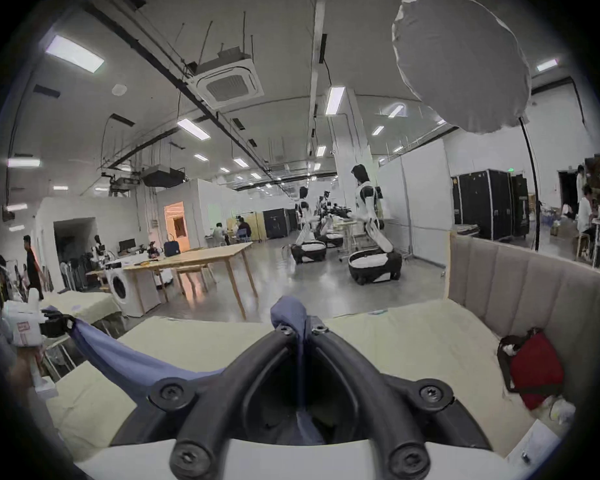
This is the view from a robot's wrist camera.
lens-to-point at x=326, y=233 distance: 16.0 feet.
lens-to-point at x=403, y=270 distance: 7.9 feet.
lens-to-point at x=219, y=278 distance: 11.7 feet.
lens-to-point at x=169, y=186 distance: 19.7 feet.
lens-to-point at x=310, y=287 distance: 8.2 feet.
lens-to-point at x=272, y=212 distance: 25.5 feet.
straight-line distance the point at x=176, y=219 to the point at x=272, y=212: 13.6 feet.
